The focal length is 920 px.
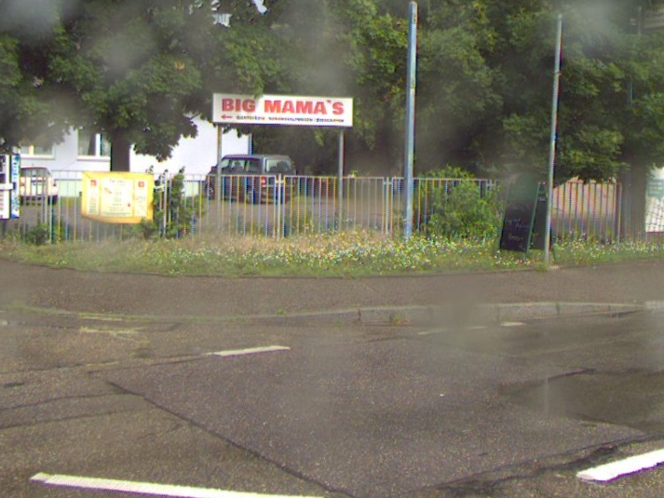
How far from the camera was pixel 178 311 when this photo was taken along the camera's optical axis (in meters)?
9.83

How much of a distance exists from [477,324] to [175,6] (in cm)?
833

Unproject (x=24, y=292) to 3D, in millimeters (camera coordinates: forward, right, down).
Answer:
(10555, -3628, 511)

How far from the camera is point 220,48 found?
15.0 metres

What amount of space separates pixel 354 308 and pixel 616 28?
8.94 m

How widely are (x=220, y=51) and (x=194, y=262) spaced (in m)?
4.16

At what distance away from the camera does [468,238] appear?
14.5 m

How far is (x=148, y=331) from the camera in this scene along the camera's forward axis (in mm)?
15349

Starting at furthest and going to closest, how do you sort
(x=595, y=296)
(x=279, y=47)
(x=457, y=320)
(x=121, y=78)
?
(x=279, y=47)
(x=121, y=78)
(x=595, y=296)
(x=457, y=320)

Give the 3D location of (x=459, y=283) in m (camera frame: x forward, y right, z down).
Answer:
(11.27, 1.49, 0.39)

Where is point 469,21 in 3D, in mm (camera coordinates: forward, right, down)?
(16851, 2483, -4001)

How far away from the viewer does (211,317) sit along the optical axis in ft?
31.4

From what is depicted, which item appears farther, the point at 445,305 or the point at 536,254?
the point at 536,254

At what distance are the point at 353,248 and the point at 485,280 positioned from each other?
2218 mm

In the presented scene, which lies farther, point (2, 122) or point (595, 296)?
point (2, 122)

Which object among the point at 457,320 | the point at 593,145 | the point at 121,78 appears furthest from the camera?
the point at 593,145

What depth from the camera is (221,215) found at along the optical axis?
16.0 meters

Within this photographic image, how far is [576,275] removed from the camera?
42.3 ft

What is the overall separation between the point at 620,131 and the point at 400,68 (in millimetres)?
4504

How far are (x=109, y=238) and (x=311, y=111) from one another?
13.4 feet

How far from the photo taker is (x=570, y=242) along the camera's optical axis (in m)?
15.4

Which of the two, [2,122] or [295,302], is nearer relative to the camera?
[295,302]

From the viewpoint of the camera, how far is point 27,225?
583 inches
